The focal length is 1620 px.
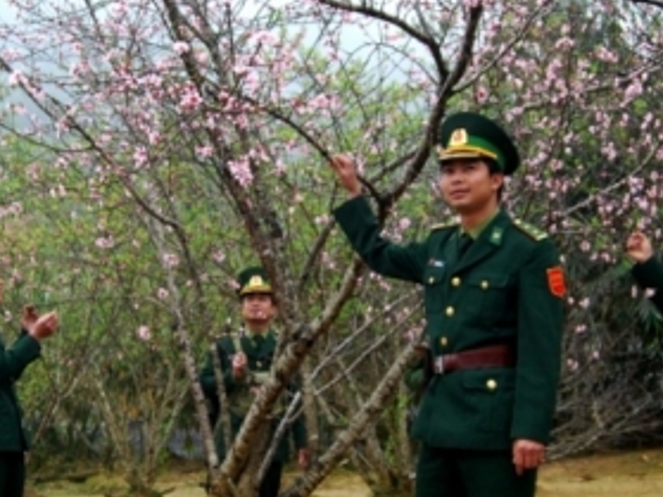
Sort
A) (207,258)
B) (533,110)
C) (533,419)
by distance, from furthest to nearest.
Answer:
(207,258) > (533,110) > (533,419)

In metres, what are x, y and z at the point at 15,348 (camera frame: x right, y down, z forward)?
(-1.48, 0.47, 7.48)

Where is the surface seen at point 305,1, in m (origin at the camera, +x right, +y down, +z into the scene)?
(-0.12, -1.10, 7.21)

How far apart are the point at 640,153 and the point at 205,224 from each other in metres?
3.29

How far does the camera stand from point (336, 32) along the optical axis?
302 inches

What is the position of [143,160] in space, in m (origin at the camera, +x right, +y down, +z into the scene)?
(-0.89, -0.42, 7.60)

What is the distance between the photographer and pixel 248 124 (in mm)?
7100

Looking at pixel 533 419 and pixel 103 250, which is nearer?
pixel 533 419

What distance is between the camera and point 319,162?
920 centimetres

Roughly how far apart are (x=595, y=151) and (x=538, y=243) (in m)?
7.09

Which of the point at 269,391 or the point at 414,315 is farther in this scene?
the point at 414,315

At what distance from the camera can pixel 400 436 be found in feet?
40.1

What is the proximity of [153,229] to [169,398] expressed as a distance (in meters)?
8.61

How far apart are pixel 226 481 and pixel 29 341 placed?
1122 millimetres

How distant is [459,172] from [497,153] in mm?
156

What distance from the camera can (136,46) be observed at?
783 centimetres

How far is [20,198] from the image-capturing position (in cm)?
1289

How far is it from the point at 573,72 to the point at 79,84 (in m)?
2.45

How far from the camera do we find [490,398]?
5.62 m

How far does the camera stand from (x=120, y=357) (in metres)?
16.4

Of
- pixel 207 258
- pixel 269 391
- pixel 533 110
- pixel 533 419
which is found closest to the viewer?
pixel 533 419

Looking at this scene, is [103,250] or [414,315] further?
[103,250]

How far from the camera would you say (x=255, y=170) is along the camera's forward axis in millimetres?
7316
